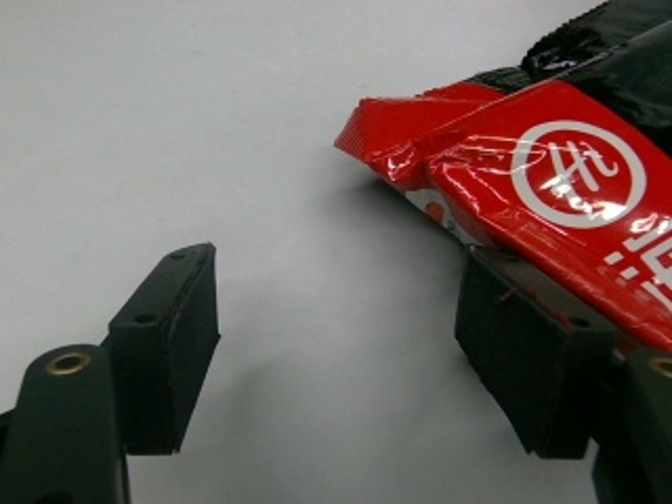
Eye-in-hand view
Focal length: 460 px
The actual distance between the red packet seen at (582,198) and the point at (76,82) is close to 20.6 centimeters.
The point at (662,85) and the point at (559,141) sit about 3.6 centimeters from each other.
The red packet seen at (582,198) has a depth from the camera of 10.3 centimeters.
